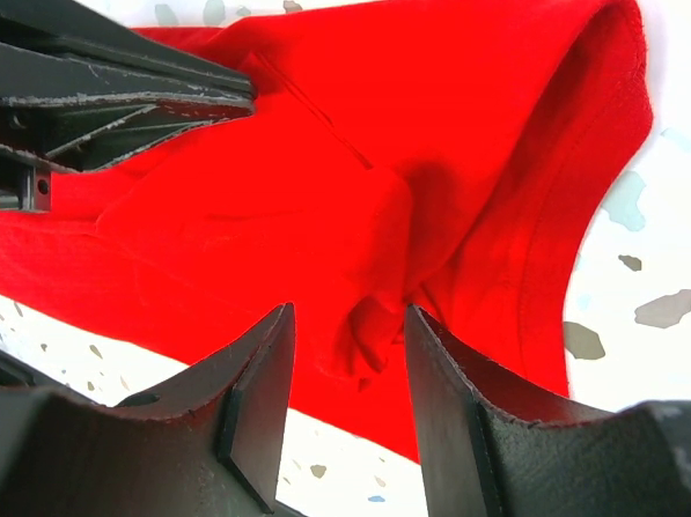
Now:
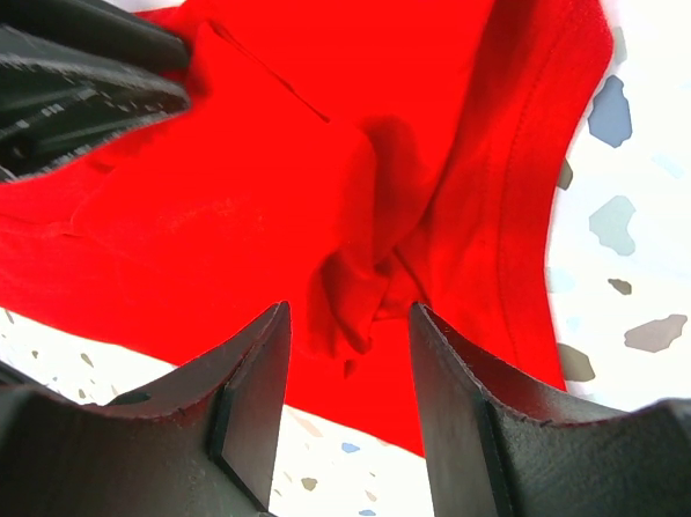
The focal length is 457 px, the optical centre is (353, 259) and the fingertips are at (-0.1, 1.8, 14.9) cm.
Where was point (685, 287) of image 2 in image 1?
out of view
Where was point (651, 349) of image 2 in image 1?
[661, 325]
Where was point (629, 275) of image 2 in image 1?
[639, 252]
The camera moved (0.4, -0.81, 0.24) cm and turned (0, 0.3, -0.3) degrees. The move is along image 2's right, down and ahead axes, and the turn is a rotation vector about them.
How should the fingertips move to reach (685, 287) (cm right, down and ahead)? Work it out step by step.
Same point in image 1: out of view, so can't triangulate
Depth ≈ 15.5 cm
Right of the camera ≈ 11.5 cm
Down from the camera ≈ 1.0 cm
Offset = (right, down, depth) − fingertips = (11.5, 1.0, 15.5) − (-0.1, 1.8, 14.9) = (11.6, -0.8, 0.6) cm
Between the fingers? no
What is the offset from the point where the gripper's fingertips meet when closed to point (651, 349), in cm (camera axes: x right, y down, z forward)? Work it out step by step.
Same point in image 1: (661, 325)
Lens distortion: small
With the camera's turn undone = (661, 325) rotated by (0, -0.3, 0.3) degrees = (657, 326)
Parallax in y = 326 − 349 = -23 px
Pixels from centre = 326 − 259 = 67 px
Depth = (focal length × move down − pixels from centre × move ahead) / parallax = (457 × (-0.81) − 67 × 0.24) / (-23) = (-370.17 − 16.08) / (-23) = -386.25 / (-23) = 16.8 cm
Right of the camera ≈ 11.1 cm
Down from the camera ≈ 3.4 cm
Offset = (right, down, depth) − fingertips = (11.1, 3.4, 16.8) − (-0.1, 1.8, 14.9) = (11.2, 1.6, 1.9) cm
Between the fingers? no
